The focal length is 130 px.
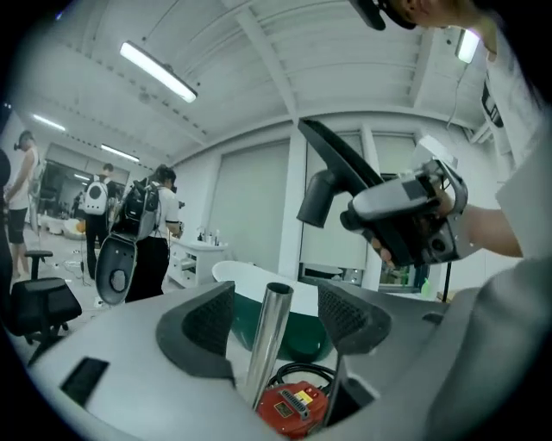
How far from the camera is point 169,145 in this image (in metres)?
2.560

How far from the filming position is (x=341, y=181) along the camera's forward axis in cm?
15.8

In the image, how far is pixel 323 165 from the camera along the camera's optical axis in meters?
1.680

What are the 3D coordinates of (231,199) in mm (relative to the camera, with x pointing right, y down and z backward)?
(-823, -332, -2222)

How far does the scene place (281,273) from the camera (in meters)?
1.477

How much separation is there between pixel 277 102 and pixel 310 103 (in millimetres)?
500

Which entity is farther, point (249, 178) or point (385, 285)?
point (249, 178)

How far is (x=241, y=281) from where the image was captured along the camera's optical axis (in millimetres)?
1259

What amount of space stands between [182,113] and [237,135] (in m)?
1.151

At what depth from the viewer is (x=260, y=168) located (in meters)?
2.106

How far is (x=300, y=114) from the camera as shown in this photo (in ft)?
5.152

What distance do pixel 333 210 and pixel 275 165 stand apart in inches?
44.83

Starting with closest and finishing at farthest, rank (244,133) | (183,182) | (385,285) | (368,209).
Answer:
(368,209) < (385,285) < (244,133) < (183,182)

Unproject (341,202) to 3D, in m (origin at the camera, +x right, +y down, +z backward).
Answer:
(0.779, -0.189, -1.514)

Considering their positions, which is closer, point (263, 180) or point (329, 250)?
point (329, 250)

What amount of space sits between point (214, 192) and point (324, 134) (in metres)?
2.646

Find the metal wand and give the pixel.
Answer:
[269, 341]
